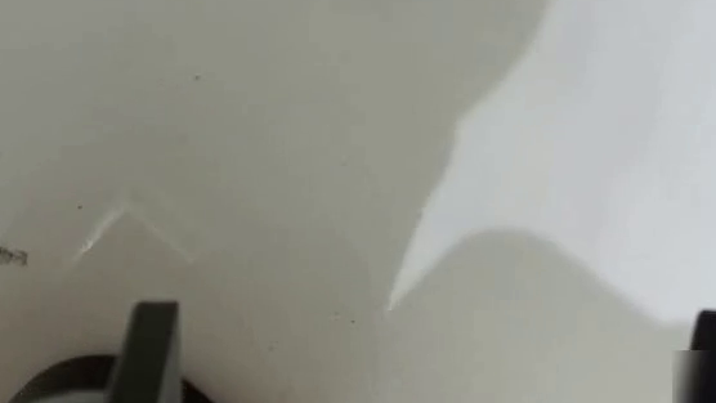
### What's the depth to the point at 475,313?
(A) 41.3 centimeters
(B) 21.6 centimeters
(A)

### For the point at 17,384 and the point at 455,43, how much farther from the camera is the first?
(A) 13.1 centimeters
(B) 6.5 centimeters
(B)

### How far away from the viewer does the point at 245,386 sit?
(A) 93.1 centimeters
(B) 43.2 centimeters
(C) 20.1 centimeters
(B)

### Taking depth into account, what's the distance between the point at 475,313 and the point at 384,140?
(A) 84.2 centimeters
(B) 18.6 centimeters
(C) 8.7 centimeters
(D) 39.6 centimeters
(C)

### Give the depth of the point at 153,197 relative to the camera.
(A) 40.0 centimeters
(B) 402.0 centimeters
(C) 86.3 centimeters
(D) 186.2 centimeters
(A)

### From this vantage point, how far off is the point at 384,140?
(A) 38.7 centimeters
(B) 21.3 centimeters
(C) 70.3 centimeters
(A)

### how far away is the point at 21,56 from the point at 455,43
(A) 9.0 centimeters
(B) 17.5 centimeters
(B)

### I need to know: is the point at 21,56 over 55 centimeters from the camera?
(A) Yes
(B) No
(B)

